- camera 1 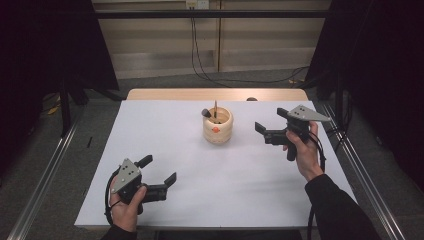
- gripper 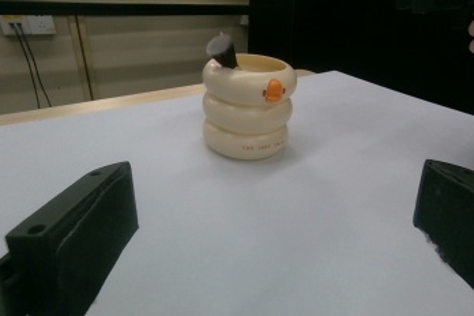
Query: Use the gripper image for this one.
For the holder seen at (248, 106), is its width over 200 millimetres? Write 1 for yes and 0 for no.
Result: 0
